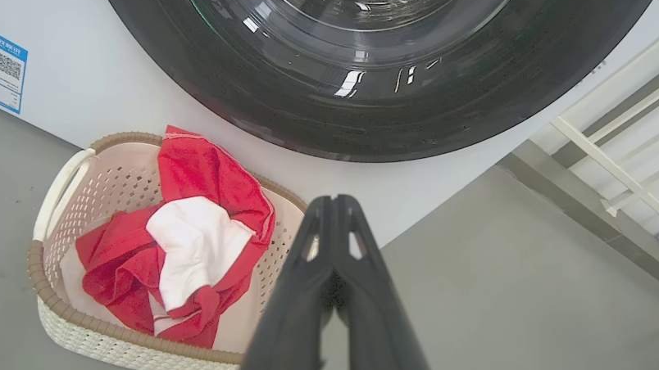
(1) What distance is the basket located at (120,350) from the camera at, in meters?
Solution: 0.343 m
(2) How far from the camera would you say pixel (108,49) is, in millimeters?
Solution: 404 mm
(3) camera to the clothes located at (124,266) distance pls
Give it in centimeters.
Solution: 37.6 cm
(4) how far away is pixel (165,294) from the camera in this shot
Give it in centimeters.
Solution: 35.1 cm
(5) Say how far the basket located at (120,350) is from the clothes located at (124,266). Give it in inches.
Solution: 2.8 in
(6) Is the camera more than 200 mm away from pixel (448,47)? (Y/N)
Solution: Y
